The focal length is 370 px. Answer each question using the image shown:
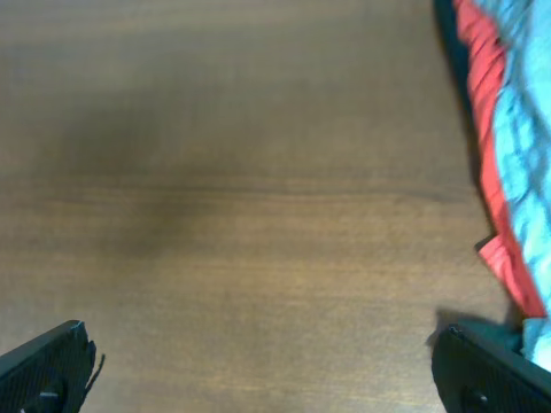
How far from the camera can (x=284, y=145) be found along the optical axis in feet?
1.384

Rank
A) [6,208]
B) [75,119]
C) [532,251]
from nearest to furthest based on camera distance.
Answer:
[532,251] < [6,208] < [75,119]

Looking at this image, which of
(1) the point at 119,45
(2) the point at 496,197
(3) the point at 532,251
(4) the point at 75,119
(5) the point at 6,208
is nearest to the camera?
(3) the point at 532,251

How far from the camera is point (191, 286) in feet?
1.187

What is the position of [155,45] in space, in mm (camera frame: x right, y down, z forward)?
(-168, -225, 512)

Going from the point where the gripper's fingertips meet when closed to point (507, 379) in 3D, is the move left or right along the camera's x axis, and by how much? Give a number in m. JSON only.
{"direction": "right", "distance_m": 0.047}

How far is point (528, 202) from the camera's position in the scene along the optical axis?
0.338 metres

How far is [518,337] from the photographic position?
0.313 metres

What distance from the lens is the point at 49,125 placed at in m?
0.466

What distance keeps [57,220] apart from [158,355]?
19.4cm

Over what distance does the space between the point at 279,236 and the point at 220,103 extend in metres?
0.190

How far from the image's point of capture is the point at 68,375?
0.083 m

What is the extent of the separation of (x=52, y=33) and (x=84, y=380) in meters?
0.614

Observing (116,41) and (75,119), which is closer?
(75,119)

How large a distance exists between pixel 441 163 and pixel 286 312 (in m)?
0.223

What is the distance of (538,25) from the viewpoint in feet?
1.249

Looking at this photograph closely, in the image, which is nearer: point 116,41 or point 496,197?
point 496,197

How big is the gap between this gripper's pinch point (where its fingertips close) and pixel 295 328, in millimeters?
256

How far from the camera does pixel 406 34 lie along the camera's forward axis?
47.9 cm

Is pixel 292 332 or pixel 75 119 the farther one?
pixel 75 119

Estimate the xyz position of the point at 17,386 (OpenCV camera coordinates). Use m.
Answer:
(-0.047, 0.033, 0.066)

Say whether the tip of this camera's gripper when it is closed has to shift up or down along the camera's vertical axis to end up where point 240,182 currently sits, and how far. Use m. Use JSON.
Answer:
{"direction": "up", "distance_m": 0.060}

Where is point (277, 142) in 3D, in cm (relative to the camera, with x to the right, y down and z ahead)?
(0.2, -7.2, 42.4)

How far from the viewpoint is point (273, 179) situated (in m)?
0.404

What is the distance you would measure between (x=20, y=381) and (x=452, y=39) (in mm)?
523

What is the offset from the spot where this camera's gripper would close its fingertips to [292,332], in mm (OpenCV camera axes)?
(18, 79, 242)
